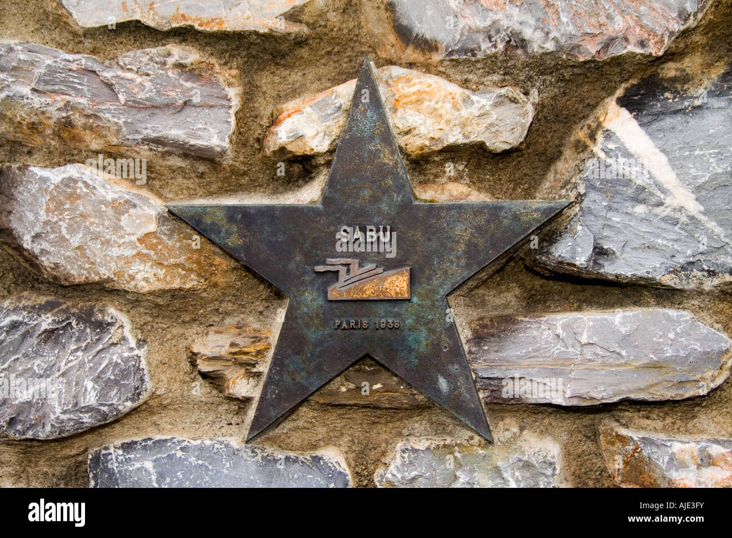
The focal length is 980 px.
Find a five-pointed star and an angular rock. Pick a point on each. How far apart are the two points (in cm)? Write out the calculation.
Five-pointed star: pixel (416, 250), depth ≈ 109.4 cm
Angular rock: pixel (409, 116), depth ≈ 111.4 cm
Offset across the image ≈ 15.3 cm
Depth offset = 111.4 − 109.4 = 2.0 cm
Distance = √(offset across the image² + depth offset²) = √(15.3² + 2.0²) = 15.4 cm
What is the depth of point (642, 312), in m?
1.111
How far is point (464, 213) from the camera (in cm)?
109.3
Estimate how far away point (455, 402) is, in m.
1.104
